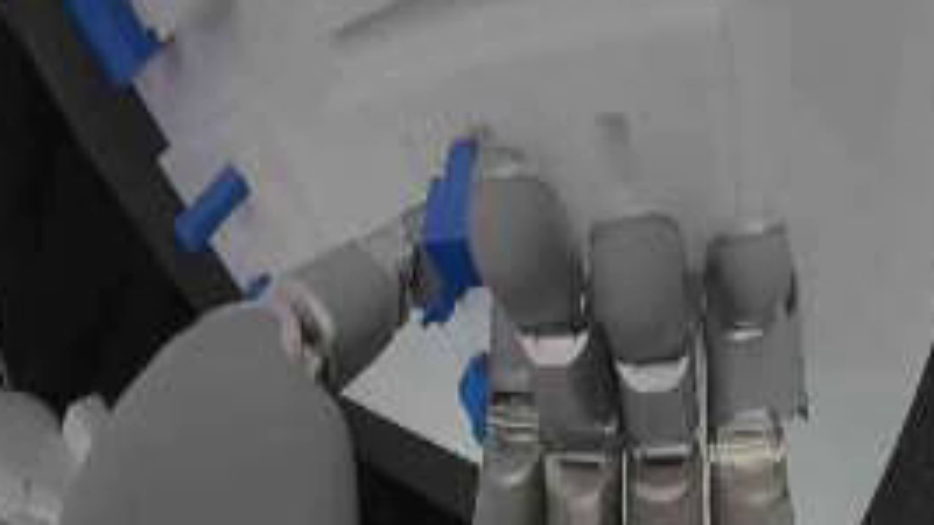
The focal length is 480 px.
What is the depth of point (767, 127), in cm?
8.4
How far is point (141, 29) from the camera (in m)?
0.176
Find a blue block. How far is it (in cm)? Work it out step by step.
Pixel: (229, 190)
Endpoints: (180, 244), (242, 177)
Apparent size = √((242 − 180)² + (244 − 177)²) = 91 px
Actual size ≈ 3.8 cm
Depth = focal length × actual size / apparent size = 480 × 3.8 / 91 = 20.0 cm
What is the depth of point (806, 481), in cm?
13.9
